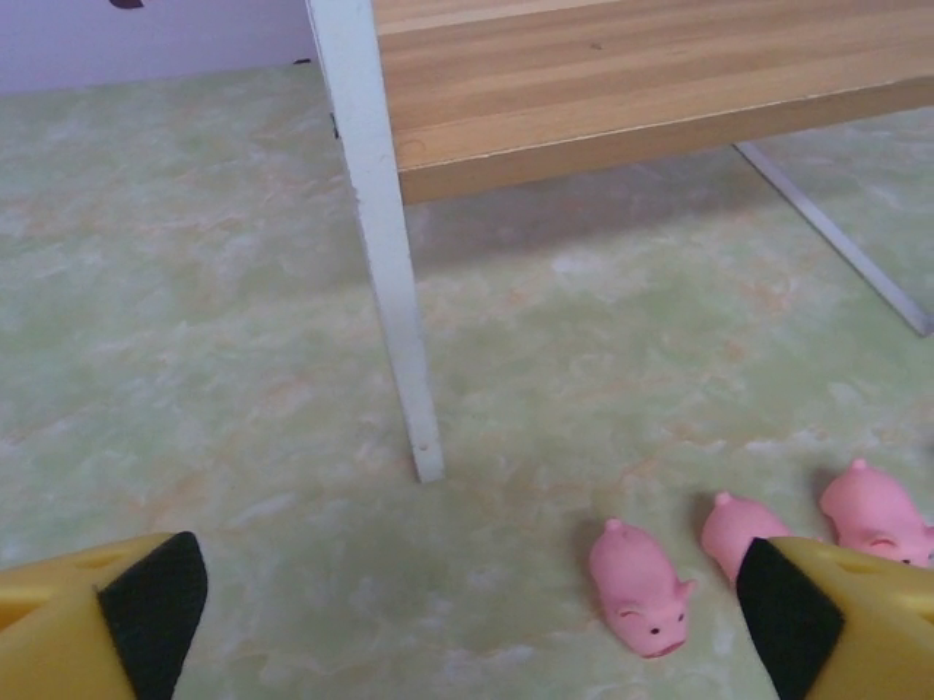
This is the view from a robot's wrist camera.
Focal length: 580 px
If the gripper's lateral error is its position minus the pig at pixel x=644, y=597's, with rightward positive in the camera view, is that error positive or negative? negative
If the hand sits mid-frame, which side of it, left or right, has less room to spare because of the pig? right
